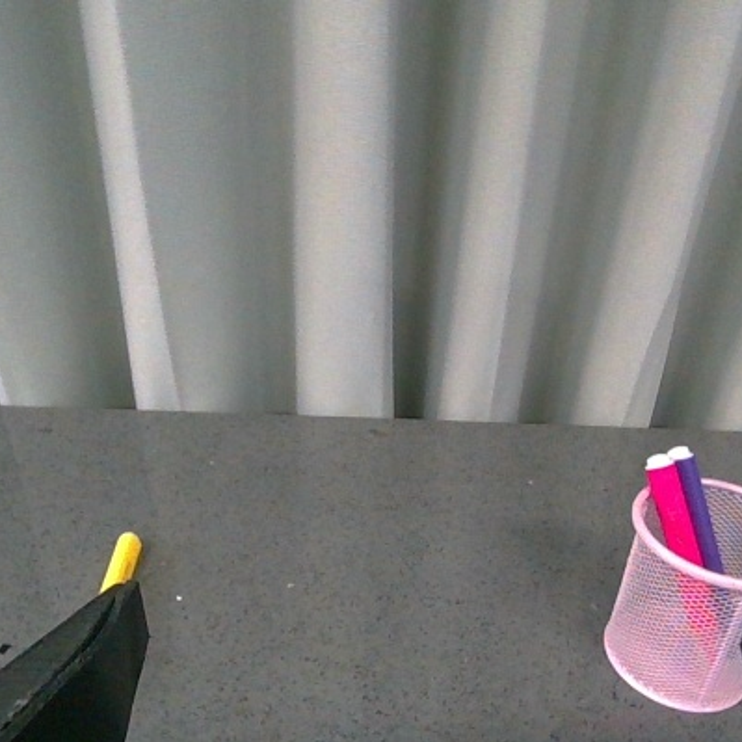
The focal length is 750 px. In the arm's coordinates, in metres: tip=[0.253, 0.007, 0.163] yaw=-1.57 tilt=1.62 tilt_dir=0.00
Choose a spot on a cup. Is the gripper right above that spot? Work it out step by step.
Cup: pixel (687, 623)
Going straight down, the gripper lands: below the image
Offset right in the image ≈ 0.157 m
Offset up in the image ≈ 0.212 m
Image right, in the arm's axes = (cos(yaw), sin(yaw)) = (cos(-1.57), sin(-1.57)) = (0.001, -1.000)
Image up, in the arm's axes = (-sin(yaw), cos(yaw)) = (1.000, 0.001)
Move = offset right · image right + offset up · image up = 0.157 · (0.001, -1.000) + 0.212 · (1.000, 0.001) = (0.212, -0.157) m
Target = tip + move = (0.253, 0.007) + (0.212, -0.157) = (0.465, -0.150) m
Length of the move = √(0.212² + (-0.157)²) = 0.264 m
Lined up (within 0.02 m)? 0.264 ≥ 0.02, so no
